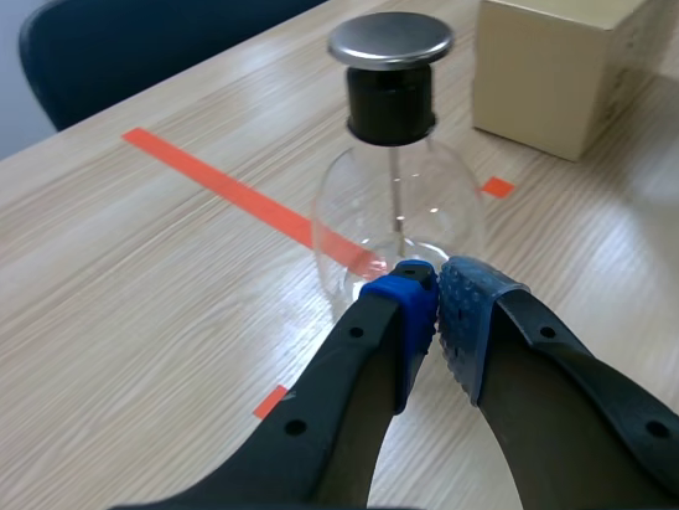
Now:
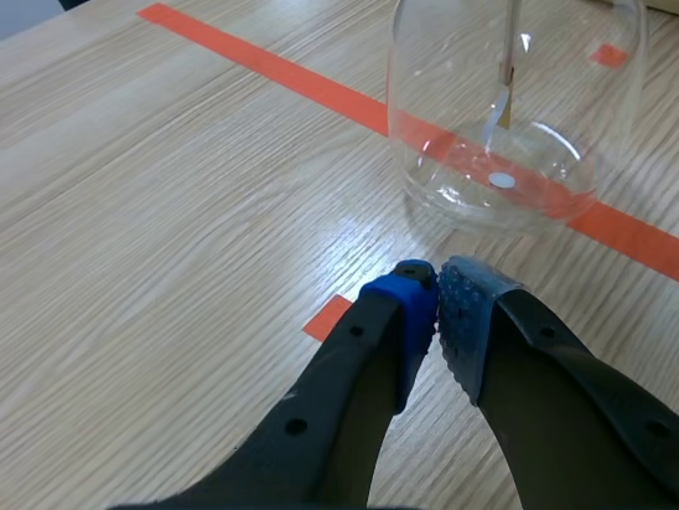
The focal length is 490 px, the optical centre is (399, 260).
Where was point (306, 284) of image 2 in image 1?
[257, 377]
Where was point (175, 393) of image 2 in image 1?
[157, 465]
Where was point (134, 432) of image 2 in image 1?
[126, 495]
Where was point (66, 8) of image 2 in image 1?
[59, 128]
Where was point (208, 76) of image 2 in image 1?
[181, 198]
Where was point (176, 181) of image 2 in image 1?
[156, 292]
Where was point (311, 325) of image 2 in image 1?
[259, 409]
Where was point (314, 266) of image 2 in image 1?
[262, 362]
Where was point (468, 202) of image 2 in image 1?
hidden
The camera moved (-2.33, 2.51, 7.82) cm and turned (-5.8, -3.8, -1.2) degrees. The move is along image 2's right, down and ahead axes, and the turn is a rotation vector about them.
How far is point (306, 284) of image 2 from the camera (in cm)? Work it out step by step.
Match in image 1: (257, 377)
Lens distortion: small
Without the rotation = (257, 377) rotated by (5.8, 3.8, 1.2) degrees = (292, 322)
Shift in y = 322 - 284 = 38 px
Pixels from centre = 322 - 260 = 62 px
Depth = (focal length · move down - pixels from centre · move ahead) / shift = (490 · 2.51 - 62 · 7.82) / 38 = (1229.9 - 484.84) / 38 = 745.06 / 38 = 19.6 cm
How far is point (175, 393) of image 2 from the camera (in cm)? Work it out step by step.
Match in image 1: (157, 465)
Lens distortion: small
Without the rotation = (157, 465) rotated by (5.8, 3.8, 1.2) degrees = (200, 400)
Shift in x = 200 - 175 = 25 px
Pixels from centre = 200 - 399 = -199 px
Depth = (focal length · move right - pixels from centre · move ahead) / shift = (490 · (-2.33) - (-199) · 7.82) / 25 = (-1141.7 - (-1556.18)) / 25 = 414.48 / 25 = 16.6 cm
